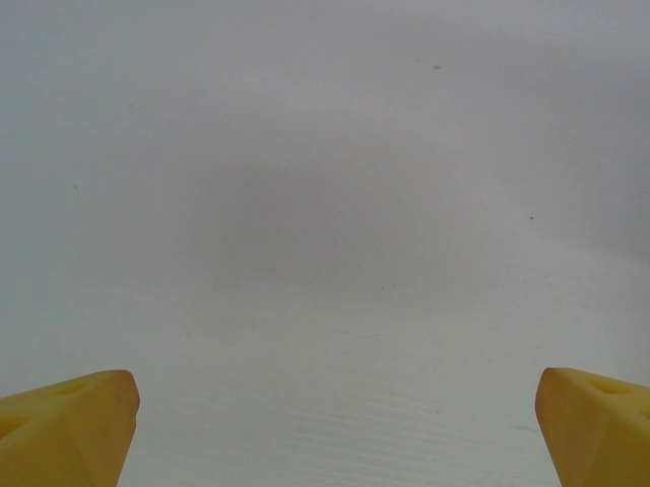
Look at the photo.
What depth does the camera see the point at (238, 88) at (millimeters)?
230 mm or so.
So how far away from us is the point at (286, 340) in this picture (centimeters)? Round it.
The depth is 20 cm.
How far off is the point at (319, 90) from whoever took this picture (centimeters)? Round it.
Its depth is about 24 cm.
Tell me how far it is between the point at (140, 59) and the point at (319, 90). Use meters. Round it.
The distance is about 0.10 m.
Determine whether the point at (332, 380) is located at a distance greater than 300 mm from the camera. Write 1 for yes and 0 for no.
0
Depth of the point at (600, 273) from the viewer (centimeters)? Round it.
Roughly 23 cm from the viewpoint.
